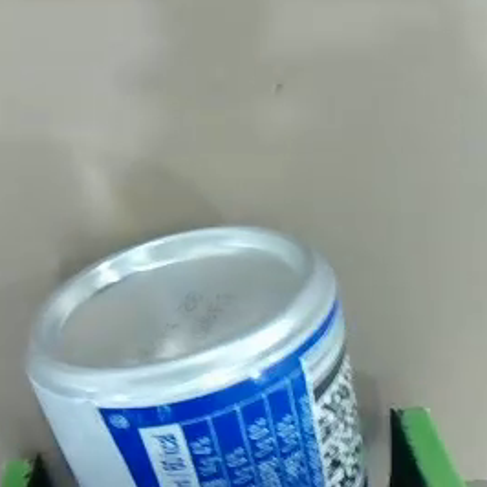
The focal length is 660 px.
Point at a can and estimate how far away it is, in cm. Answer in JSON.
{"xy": [215, 427], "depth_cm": 9.4}
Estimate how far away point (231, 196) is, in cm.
12.9
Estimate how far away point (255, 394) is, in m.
0.09
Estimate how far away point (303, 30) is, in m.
0.12
